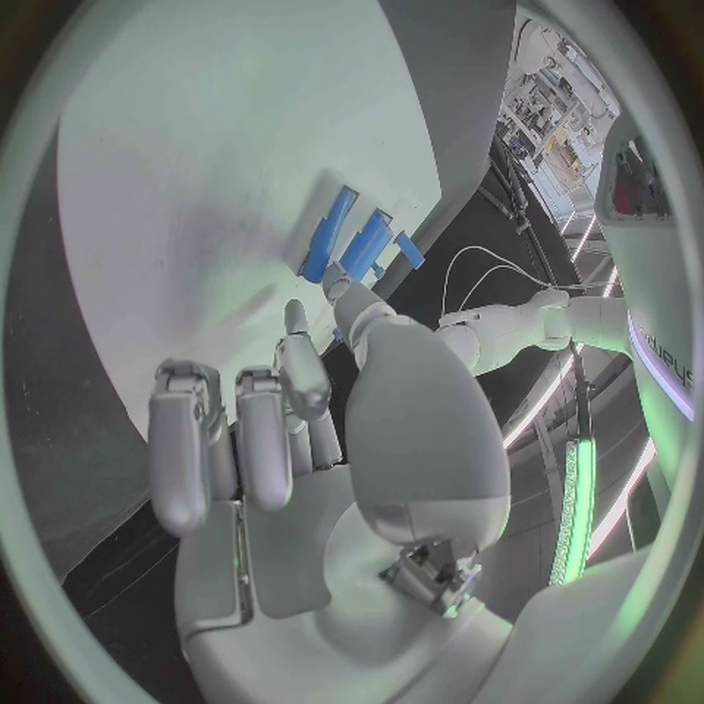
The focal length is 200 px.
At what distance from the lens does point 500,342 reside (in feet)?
1.080

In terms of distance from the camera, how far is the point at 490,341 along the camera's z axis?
13.04 inches

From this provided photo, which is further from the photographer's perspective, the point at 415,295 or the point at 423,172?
the point at 415,295

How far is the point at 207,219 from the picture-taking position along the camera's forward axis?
0.061 metres

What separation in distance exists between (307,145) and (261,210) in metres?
0.032

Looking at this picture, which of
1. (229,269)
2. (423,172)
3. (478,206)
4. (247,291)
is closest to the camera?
(229,269)

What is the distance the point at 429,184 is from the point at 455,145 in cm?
5.3

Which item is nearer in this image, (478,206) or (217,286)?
(217,286)

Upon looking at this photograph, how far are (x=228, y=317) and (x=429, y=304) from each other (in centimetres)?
73.3

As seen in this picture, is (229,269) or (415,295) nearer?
(229,269)

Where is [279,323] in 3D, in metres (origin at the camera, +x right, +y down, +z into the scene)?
(-0.063, -0.021, 0.185)

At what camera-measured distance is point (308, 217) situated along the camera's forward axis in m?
0.104

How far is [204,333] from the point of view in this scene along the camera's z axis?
106mm

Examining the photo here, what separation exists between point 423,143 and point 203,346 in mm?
212

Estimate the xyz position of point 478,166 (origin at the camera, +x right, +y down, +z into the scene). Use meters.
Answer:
(0.296, -0.327, 0.305)

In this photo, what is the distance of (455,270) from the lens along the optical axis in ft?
2.120

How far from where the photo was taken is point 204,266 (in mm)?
75

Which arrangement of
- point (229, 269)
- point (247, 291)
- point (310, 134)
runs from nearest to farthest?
point (310, 134) → point (229, 269) → point (247, 291)

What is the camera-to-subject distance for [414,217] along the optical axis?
25.6 centimetres

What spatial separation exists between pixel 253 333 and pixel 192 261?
9.2 cm

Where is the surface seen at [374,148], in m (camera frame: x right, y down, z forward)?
(0.019, -0.101, 0.099)

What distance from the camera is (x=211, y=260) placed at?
7.7cm

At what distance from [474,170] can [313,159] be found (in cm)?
44.3
